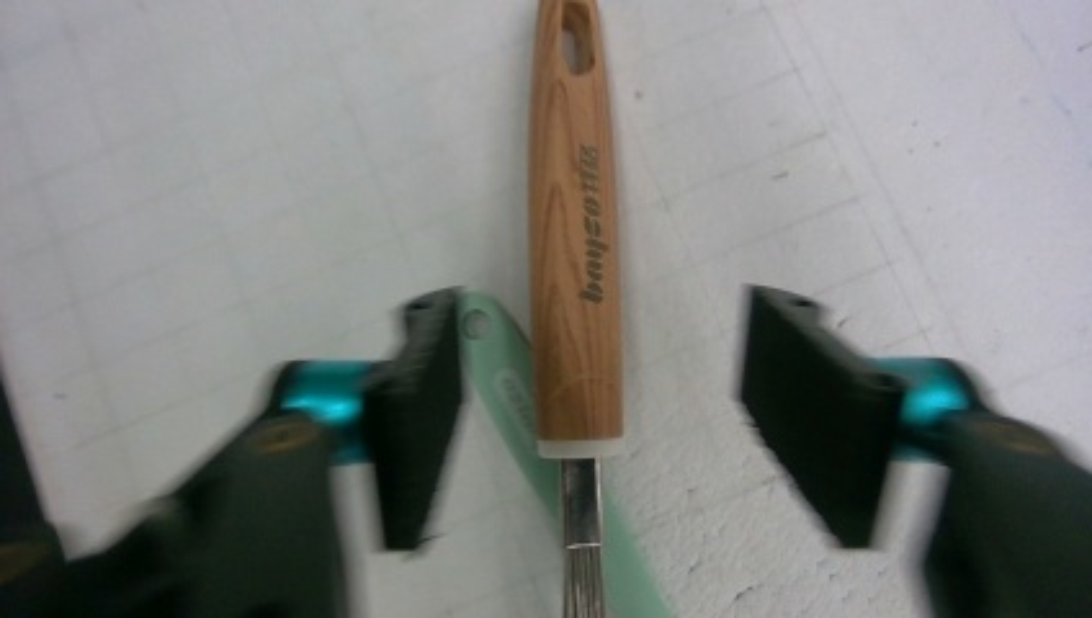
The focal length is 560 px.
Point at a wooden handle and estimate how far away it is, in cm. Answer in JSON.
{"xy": [575, 258], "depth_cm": 12.9}
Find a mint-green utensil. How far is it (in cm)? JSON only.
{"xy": [508, 387], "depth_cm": 13.9}
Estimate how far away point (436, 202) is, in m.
0.152
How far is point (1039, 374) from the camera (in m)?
0.138
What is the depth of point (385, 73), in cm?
15.7
